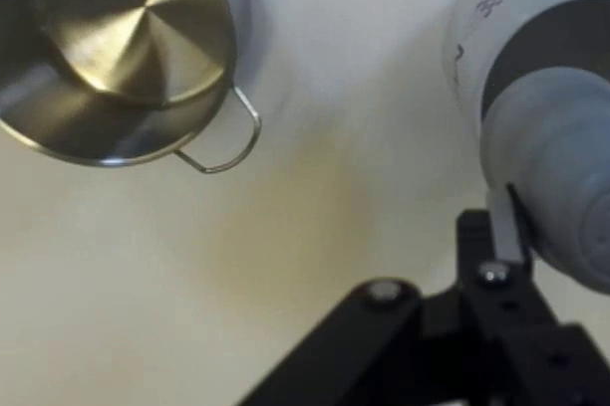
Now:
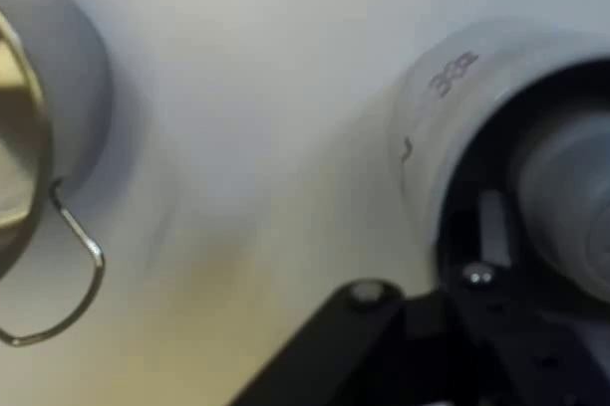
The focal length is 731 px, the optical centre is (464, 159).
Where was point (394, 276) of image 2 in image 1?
[444, 143]
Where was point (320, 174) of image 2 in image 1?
[393, 68]
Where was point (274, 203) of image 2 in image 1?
[361, 88]
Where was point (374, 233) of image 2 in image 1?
[431, 111]
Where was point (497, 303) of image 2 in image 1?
on the gripper
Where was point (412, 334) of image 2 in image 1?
on the gripper
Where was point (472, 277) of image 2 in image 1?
on the gripper
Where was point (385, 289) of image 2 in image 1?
on the gripper
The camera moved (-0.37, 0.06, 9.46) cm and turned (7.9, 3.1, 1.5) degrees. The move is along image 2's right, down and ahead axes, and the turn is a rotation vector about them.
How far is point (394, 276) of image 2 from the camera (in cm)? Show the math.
Same point in image 1: (444, 143)
Lens distortion: small
Without the rotation = (444, 143) rotated by (-7.9, -3.1, -1.5) degrees = (405, 245)
Shift in y = 245 − 276 = -31 px
Pixels from centre = 245 − 159 = 86 px
Depth = (focal length × move down − pixels from centre × move ahead) ÷ shift = (731 × 0.06 − 86 × 9.46) ÷ (-31) = (43.86 − 813.56) ÷ (-31) = -769.7 ÷ (-31) = 24.8 cm
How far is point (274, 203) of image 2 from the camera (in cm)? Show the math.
Same point in image 1: (361, 88)
Lens distortion: small
Without the rotation = (361, 88) rotated by (-7.9, -3.1, -1.5) degrees = (320, 192)
Shift in x = 320 − 274 = 46 px
Pixels from centre = 320 − 464 = -144 px
Depth = (focal length × move right − pixels from centre × move ahead) ÷ shift = (731 × (-0.37) − (-144) × 9.46) ÷ 46 = (-270.47 − (-1362.24)) ÷ 46 = 1091.77 ÷ 46 = 23.7 cm
